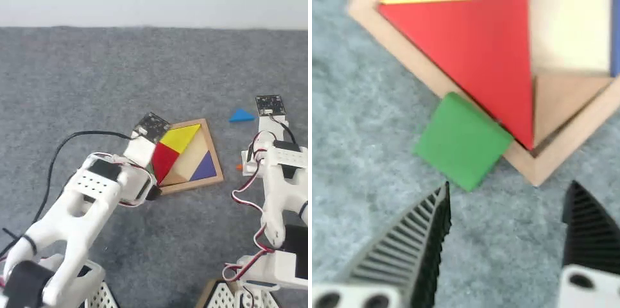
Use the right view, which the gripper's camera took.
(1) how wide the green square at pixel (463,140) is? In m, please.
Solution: about 0.034 m
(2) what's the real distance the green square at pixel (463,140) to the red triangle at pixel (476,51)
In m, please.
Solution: about 0.039 m
